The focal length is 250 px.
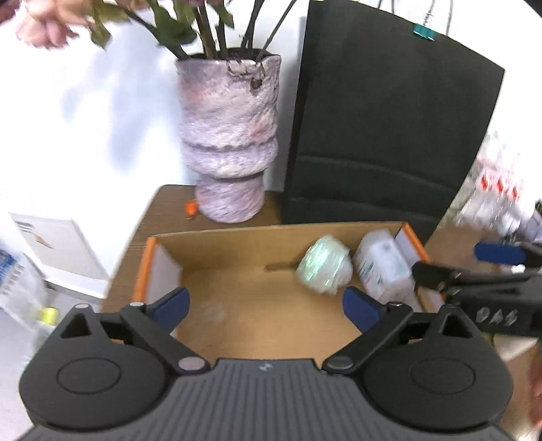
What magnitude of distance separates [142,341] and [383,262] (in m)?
0.262

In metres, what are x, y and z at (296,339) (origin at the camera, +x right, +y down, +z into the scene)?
(0.032, 0.122, 0.256)

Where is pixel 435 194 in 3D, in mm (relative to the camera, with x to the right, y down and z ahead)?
(238, -46, 298)

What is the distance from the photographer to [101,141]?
0.399 metres

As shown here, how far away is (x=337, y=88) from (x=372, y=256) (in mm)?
193

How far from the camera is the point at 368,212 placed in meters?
0.338

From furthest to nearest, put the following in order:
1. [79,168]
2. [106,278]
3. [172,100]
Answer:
[106,278] → [79,168] → [172,100]

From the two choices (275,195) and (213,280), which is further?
(275,195)

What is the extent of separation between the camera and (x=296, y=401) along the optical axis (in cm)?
4.6

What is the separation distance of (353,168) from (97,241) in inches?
27.34

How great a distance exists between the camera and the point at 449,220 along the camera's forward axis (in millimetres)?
396

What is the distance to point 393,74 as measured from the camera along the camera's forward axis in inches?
8.37

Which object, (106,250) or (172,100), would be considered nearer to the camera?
(172,100)

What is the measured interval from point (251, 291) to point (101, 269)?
27.51 inches

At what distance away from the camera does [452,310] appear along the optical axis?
0.076 metres

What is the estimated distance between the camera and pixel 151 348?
64 mm

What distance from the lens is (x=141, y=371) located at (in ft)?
0.165

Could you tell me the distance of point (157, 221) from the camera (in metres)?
0.371

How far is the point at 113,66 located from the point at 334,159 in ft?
1.254

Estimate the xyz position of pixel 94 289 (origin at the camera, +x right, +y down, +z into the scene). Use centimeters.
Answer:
(-73.2, 26.3, 86.6)

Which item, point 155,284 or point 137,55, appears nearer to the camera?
point 155,284

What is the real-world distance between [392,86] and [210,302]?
320mm

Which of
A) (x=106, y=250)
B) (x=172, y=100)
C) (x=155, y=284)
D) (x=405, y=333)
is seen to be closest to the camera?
(x=405, y=333)
